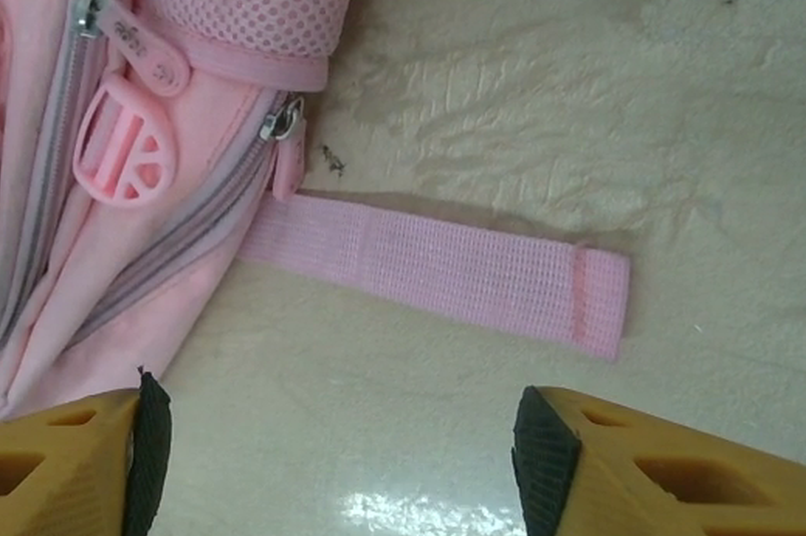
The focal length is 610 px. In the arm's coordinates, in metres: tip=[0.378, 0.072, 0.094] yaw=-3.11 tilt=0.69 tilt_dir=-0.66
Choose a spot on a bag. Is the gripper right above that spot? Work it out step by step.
Bag: pixel (92, 17)
Going straight down, the gripper lands at: (506, 308)
Gap right in the picture ≈ -0.101 m
Gap up in the picture ≈ 0.080 m
Picture right, in the arm's axes = (cos(yaw), sin(yaw)) = (cos(-3.11), sin(-3.11)) = (-1.000, -0.032)
Picture up, in the arm's axes = (-sin(yaw), cos(yaw)) = (0.032, -1.000)
Move = gap right × picture right + gap up × picture up = -0.101 × (-1.000, -0.032) + 0.080 × (0.032, -1.000) = (0.104, -0.077) m
New position = tip + move = (0.378, 0.072) + (0.104, -0.077) = (0.482, -0.005) m
Length of the move = √(0.104² + (-0.077)²) = 0.129 m
Lined up (within 0.02 m)? 0.129 ≥ 0.02, so no
